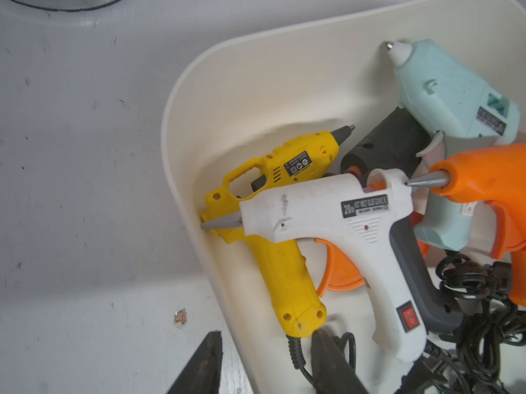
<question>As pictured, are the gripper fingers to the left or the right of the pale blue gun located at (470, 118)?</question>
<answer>Left</answer>
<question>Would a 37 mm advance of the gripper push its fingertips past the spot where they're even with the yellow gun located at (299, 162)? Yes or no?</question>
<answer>No</answer>
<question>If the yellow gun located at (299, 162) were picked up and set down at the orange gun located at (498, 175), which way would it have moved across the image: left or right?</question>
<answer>Right</answer>
